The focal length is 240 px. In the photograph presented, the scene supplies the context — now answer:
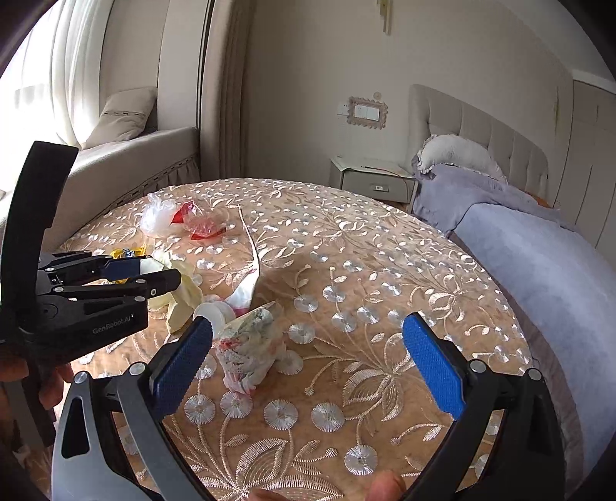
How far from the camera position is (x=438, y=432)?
0.412ft

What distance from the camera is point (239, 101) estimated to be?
1022 millimetres

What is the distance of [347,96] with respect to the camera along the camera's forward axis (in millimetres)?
1278

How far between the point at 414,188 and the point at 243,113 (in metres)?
1.153

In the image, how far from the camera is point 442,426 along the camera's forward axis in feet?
0.423

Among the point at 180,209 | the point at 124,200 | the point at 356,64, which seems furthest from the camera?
the point at 356,64

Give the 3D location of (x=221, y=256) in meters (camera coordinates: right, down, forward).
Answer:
(-0.112, 0.003, 0.297)

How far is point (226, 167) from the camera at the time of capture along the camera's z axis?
1085 mm

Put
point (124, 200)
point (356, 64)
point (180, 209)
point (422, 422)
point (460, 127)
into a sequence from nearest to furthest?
point (422, 422) < point (180, 209) < point (124, 200) < point (356, 64) < point (460, 127)

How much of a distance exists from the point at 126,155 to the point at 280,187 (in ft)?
1.542

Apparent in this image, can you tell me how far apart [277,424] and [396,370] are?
0.110 m

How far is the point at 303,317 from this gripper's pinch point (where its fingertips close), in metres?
0.100

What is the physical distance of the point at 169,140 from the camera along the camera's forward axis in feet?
2.382

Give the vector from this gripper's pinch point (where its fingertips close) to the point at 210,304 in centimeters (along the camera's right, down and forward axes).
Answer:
(-7.8, 0.4, 4.5)

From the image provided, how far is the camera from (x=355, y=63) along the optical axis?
114.2 centimetres

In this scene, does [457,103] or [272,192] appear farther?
[457,103]

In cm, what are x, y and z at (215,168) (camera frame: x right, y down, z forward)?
(-43.1, -39.7, 101.0)

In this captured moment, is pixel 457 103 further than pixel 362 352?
Yes

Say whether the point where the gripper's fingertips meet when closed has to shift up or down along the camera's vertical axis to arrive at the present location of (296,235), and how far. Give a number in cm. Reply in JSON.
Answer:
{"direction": "up", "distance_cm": 6.3}

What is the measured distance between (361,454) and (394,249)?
0.947 ft

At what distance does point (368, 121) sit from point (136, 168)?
54.84 inches

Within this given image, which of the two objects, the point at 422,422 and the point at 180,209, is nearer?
the point at 422,422

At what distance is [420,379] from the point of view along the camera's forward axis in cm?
17.0

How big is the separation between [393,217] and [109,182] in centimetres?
68.6

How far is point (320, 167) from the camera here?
154.5 centimetres

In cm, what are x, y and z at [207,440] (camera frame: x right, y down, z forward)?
(-6.9, 13.0, 11.5)

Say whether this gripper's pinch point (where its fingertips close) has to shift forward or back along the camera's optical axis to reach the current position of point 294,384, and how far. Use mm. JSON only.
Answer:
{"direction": "forward", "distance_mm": 37}
